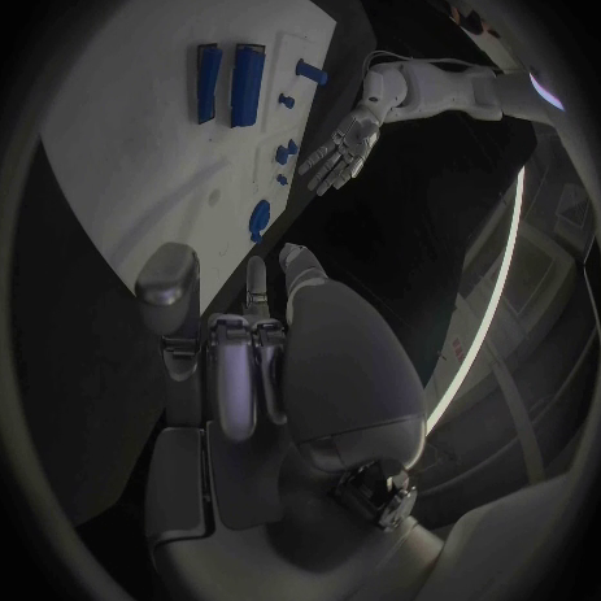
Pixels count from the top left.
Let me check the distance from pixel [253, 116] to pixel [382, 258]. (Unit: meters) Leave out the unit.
0.887
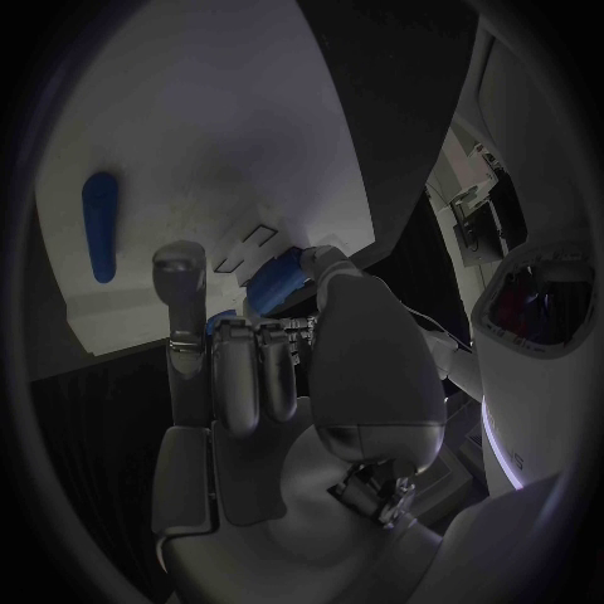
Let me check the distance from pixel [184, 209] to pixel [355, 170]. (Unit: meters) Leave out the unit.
0.113
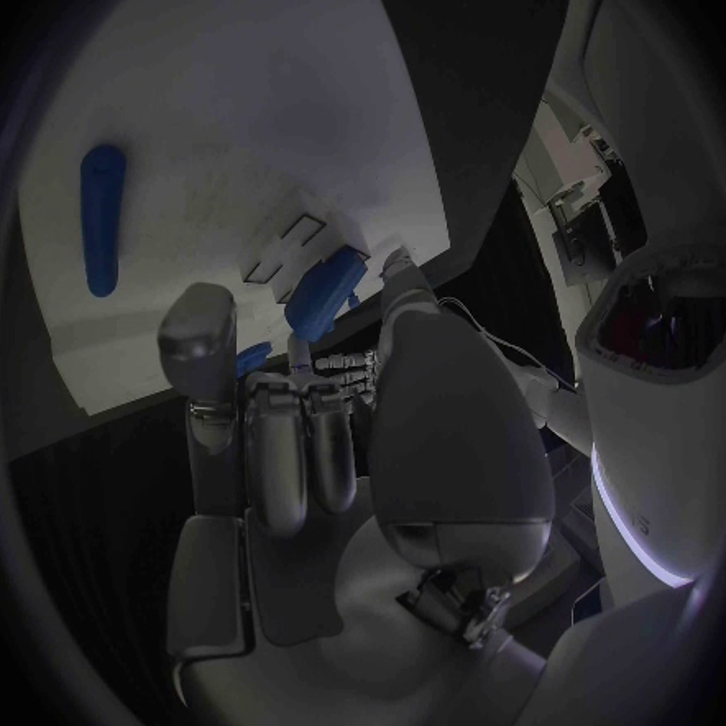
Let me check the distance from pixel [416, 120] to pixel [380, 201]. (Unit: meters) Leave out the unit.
0.055
